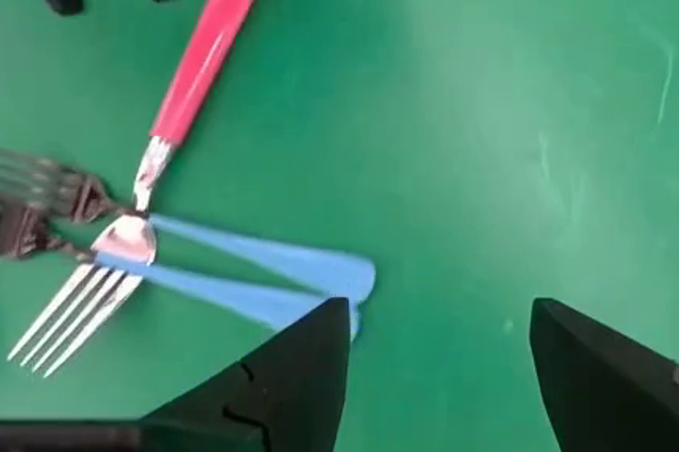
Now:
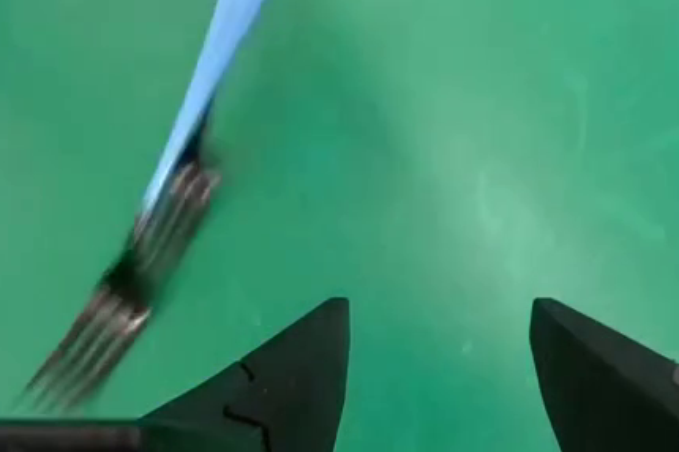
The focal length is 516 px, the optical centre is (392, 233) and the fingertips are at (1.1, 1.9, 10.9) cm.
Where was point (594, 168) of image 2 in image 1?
[671, 145]
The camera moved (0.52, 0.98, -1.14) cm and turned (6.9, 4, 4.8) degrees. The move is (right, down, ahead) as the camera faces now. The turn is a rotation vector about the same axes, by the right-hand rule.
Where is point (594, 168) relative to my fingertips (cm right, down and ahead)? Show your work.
Match in image 1: (671, 145)
Lens distortion: small
Corrected for the turn = (671, 145) rotated by (-6.9, -4, -4.8) degrees = (617, 189)
Parallax in x = 617 - 594 = 23 px
Pixels from centre = 617 - 392 = 225 px
Depth = (focal length * move right - pixels from centre * move ahead) / parallax = (516 * 0.52 - 225 * (-1.14)) / 23 = (268.32 - (-256.5)) / 23 = 524.82 / 23 = 22.8 cm
Right of the camera = (x - centre x) * depth / focal length = (594 - 392) * 22.8 / 516 = 8.9 cm
Down from the camera = (y - centre y) * depth / focal length = (168 - 233) * 22.8 / 516 = -2.9 cm
From the fingertips = (right, down, depth) - fingertips = (8.9, -2.9, 22.8) - (1.1, 1.9, 10.9) = (7.8, -4.8, 11.9) cm
Between the fingers? no
